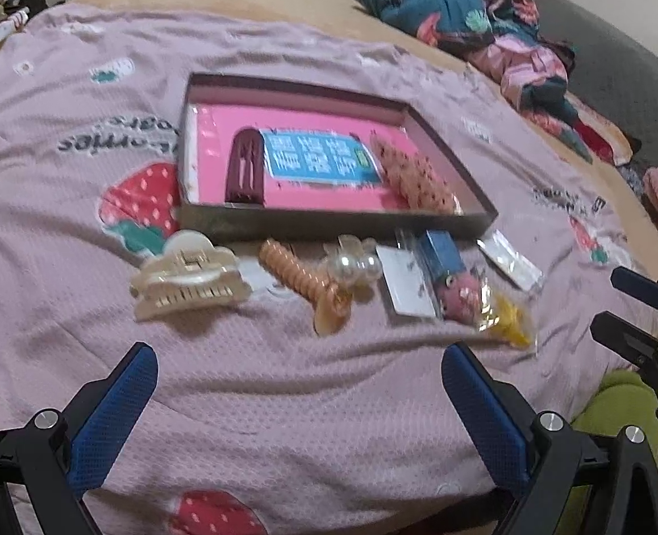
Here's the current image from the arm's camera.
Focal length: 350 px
If you stretched a string from pixel (570,225) straight to pixel (453,380), how long would it be?
Answer: 20.1 inches
What distance separates pixel (358,257) from the camera?
Answer: 9.8 inches
Give me the depth of pixel (87,142).
Answer: 10.2 inches
